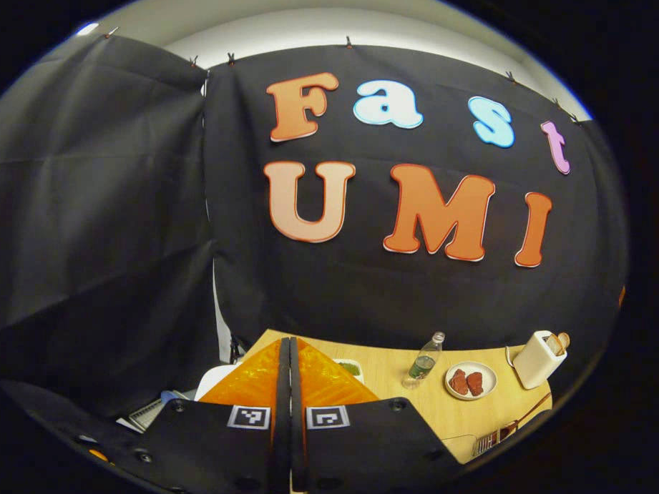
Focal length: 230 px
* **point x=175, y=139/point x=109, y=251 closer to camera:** Point x=109, y=251
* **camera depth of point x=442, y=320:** 713 mm
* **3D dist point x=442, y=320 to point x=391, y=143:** 699 mm
